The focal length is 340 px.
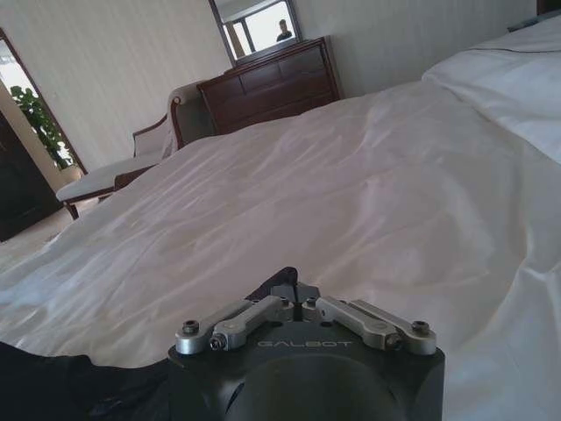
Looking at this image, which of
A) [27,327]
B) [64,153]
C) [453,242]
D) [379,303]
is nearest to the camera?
[379,303]

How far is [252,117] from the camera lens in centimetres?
288.6

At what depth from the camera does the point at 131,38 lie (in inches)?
126.99

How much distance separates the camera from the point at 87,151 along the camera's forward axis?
390.6 cm

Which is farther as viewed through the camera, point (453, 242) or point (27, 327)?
point (27, 327)

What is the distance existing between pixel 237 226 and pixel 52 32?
3935mm

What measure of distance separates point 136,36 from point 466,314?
3.719 meters

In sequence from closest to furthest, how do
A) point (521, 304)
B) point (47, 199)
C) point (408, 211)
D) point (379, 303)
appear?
point (521, 304), point (379, 303), point (408, 211), point (47, 199)

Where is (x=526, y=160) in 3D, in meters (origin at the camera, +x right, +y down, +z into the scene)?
(0.373, -0.080, 0.511)

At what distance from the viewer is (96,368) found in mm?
377

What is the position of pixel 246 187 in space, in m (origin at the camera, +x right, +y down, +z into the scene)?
(-0.068, -0.058, 0.768)

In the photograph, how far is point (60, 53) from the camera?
343.6 cm

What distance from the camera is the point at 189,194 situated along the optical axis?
85.1 centimetres

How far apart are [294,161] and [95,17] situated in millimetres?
3430

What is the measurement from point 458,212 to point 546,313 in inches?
7.54

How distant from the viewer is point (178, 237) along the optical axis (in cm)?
62.4

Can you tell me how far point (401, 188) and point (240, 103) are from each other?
2541mm

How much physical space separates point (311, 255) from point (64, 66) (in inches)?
160.21

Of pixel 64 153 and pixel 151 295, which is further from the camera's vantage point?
pixel 64 153

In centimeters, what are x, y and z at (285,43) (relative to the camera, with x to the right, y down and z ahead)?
(6.9, -146.9, 296.2)

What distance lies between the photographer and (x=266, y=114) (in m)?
2.848

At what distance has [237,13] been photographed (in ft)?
9.590

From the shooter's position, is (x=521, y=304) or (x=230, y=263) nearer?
(x=521, y=304)
